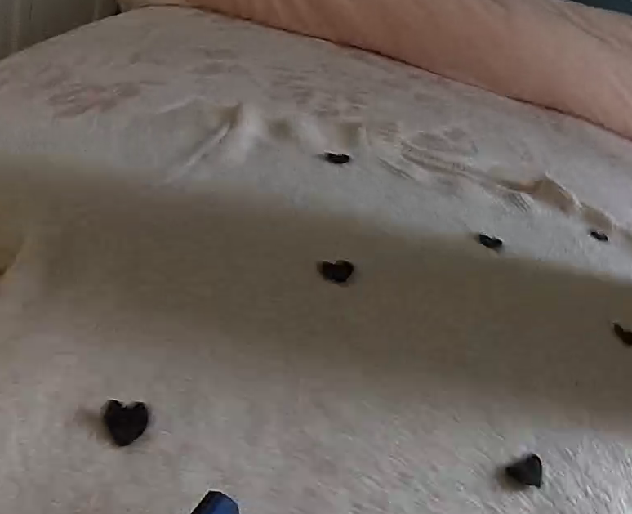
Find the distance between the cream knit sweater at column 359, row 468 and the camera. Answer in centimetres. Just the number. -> 16.9
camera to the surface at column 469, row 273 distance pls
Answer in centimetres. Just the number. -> 28.5
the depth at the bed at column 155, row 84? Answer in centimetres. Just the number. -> 45.7
